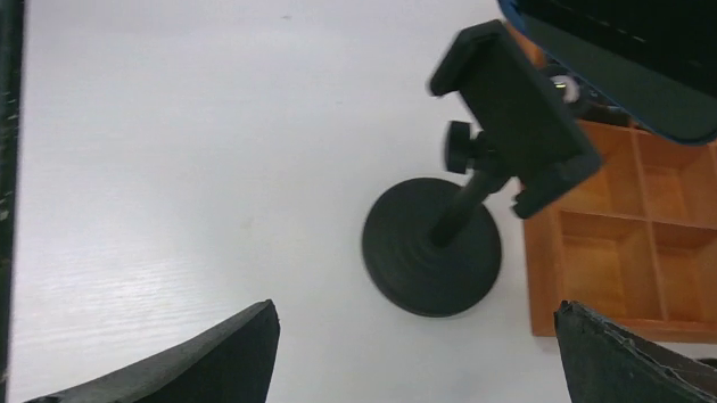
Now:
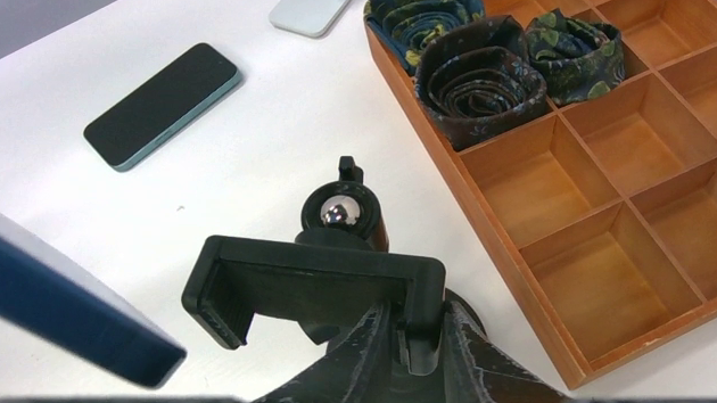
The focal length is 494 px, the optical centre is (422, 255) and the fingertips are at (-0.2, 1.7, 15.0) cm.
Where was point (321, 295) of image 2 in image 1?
[519, 115]
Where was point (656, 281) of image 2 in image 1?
[630, 292]
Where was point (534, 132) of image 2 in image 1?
[607, 135]
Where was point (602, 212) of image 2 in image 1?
[628, 220]
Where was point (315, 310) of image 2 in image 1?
[503, 120]
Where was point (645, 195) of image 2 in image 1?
[662, 226]
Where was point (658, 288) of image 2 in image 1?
[628, 298]
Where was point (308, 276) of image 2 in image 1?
[538, 91]
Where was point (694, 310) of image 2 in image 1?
[655, 321]
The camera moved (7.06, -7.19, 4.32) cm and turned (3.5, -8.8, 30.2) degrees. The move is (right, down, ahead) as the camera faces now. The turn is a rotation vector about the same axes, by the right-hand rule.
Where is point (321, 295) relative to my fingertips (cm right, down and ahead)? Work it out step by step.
Match in image 1: (519, 115)
Lens distortion: small
Without the rotation = (519, 115) rotated by (-3.5, 8.8, -30.2) degrees = (516, 93)
Parallax in y = 93 - 295 = -202 px
Pixels from centre = 93 - 255 = -162 px
Depth = (focal length * move down - pixels from centre * move ahead) / parallax = (494 * (-7.19) - (-162) * 4.32) / (-202) = (-3551.86 - (-699.84)) / (-202) = -2852.02 / (-202) = 14.1 cm
Right of the camera = (x - centre x) * depth / focal length = (321 - 422) * 14.1 / 494 = -2.9 cm
Down from the camera = (y - centre y) * depth / focal length = (295 - 255) * 14.1 / 494 = 1.1 cm
From the fingertips = (right, down, depth) - fingertips = (-2.9, 1.1, 14.1) - (-0.2, 1.7, 15.0) = (-2.7, -0.6, -0.9) cm
Between the fingers? maybe
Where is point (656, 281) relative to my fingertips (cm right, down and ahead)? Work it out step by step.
Match in image 1: (630, 292)
Lens distortion: small
Without the rotation = (630, 292) rotated by (-3.5, 8.8, -30.2) degrees = (720, 186)
Parallax in y = 186 - 281 = -95 px
Pixels from centre = 186 - 255 = -69 px
Depth = (focal length * move down - pixels from centre * move ahead) / parallax = (494 * (-7.19) - (-69) * 4.32) / (-95) = (-3551.86 - (-298.08)) / (-95) = -3253.78 / (-95) = 34.3 cm
Right of the camera = (x - centre x) * depth / focal length = (656 - 422) * 34.3 / 494 = 16.2 cm
Down from the camera = (y - centre y) * depth / focal length = (281 - 255) * 34.3 / 494 = 1.8 cm
From the fingertips = (right, down, depth) - fingertips = (16.2, 1.8, 34.3) - (-0.2, 1.7, 15.0) = (16.4, 0.1, 19.3) cm
Between the fingers? no
